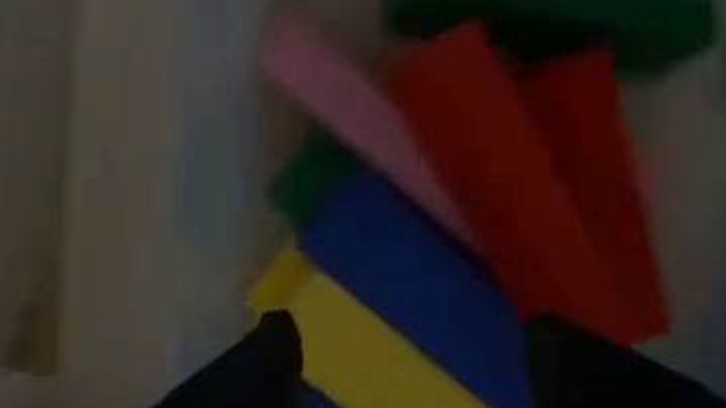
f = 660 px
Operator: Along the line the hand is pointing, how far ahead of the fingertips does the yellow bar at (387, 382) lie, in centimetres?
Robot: Approximately 4.3 cm
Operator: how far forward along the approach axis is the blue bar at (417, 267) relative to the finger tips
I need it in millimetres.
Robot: Approximately 45 mm
